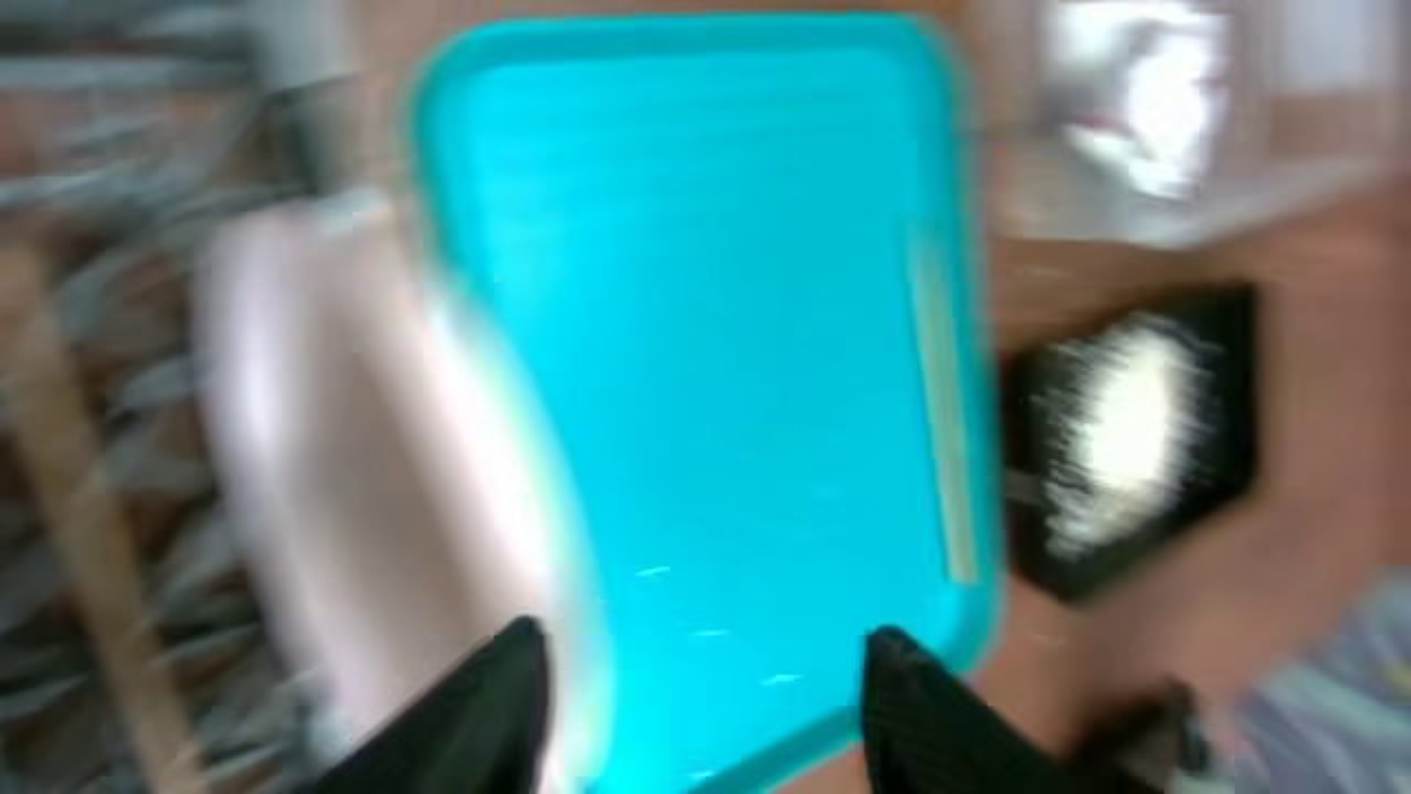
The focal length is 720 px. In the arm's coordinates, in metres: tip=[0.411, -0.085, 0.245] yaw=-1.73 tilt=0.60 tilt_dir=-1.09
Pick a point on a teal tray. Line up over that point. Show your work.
Teal tray: at (728, 331)
Spot straight below the gripper: (433, 416)
Error right in the image ≈ 0.148 m
Error up in the image ≈ 0.037 m
Image right, in the arm's axes = (cos(yaw), sin(yaw)) = (cos(-1.73), sin(-1.73)) = (-0.159, -0.987)
Image up, in the arm's axes = (-sin(yaw), cos(yaw)) = (0.987, -0.159)
Move = error right × image right + error up × image up = 0.148 × (-0.159, -0.987) + 0.037 × (0.987, -0.159) = (0.013, -0.152) m
New position = tip + move = (0.411, -0.085) + (0.013, -0.152) = (0.424, -0.237) m
Distance to move = √(0.013² + (-0.152)²) = 0.153 m
Already lined up (within 0.02 m)? 0.153 ≥ 0.02, so no
